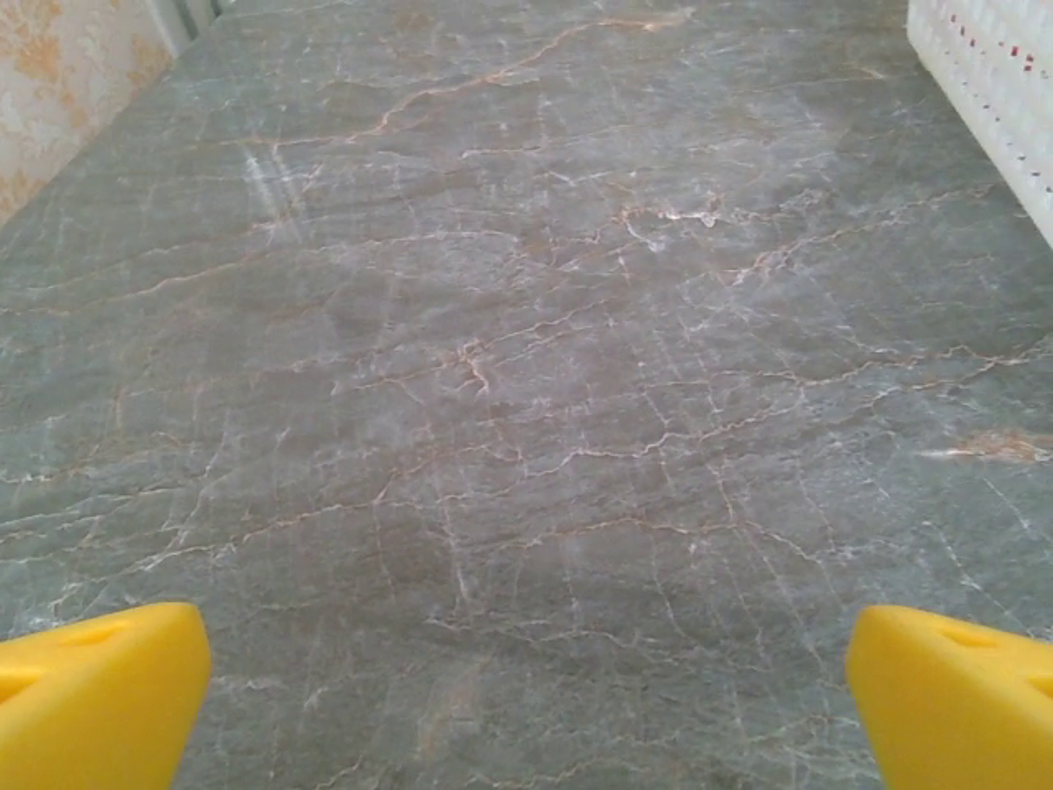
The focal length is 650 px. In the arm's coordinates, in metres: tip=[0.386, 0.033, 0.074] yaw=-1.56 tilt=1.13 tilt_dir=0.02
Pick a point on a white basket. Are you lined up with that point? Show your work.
White basket: pixel (984, 50)
Spot straight below the gripper: (540, 732)
Offset right in the image ≈ 0.165 m
Offset up in the image ≈ 0.209 m
Image right, in the arm's axes = (cos(yaw), sin(yaw)) = (cos(-1.56), sin(-1.56)) = (0.011, -1.000)
Image up, in the arm's axes = (-sin(yaw), cos(yaw)) = (1.000, 0.011)
Move = offset right × image right + offset up × image up = 0.165 × (0.011, -1.000) + 0.209 × (1.000, 0.011) = (0.211, -0.163) m
Target = tip + move = (0.386, 0.033) + (0.211, -0.163) = (0.597, -0.130) m
Length of the move = √(0.211² + (-0.163)²) = 0.267 m
Lined up (within 0.02 m)? 0.267 ≥ 0.02, so no
